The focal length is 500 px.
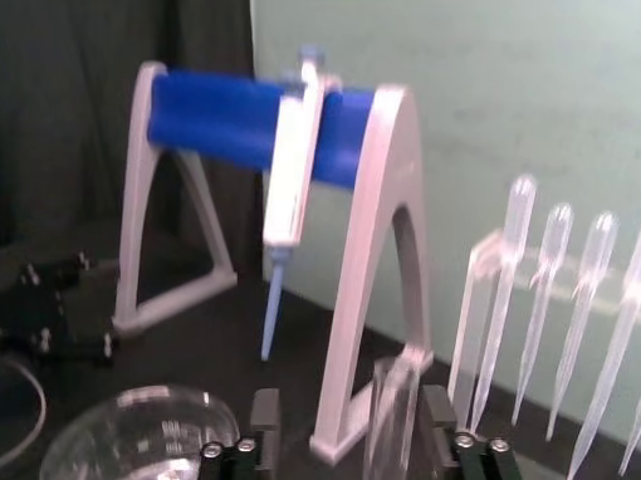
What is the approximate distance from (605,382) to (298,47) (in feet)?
2.452

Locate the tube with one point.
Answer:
(388, 446)

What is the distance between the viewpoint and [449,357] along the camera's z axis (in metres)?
0.906

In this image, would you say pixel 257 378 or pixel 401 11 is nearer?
pixel 257 378

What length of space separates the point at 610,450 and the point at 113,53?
2.713 feet

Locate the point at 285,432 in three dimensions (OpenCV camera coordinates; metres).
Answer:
(-0.030, 0.169, 0.429)

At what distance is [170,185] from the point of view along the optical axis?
3.089 feet

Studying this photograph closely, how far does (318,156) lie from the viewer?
369mm

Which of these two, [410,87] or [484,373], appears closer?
[484,373]

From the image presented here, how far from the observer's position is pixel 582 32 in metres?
0.589

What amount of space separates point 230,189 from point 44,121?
1.203 ft

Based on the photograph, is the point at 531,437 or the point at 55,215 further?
the point at 55,215

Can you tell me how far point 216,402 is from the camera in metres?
0.285

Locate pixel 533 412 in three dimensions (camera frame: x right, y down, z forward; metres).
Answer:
(0.187, 0.152, 0.432)

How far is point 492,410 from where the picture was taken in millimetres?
436

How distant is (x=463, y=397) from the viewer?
35.3 cm

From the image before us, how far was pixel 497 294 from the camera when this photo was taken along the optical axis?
0.319 metres

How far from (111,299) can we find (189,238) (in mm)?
405
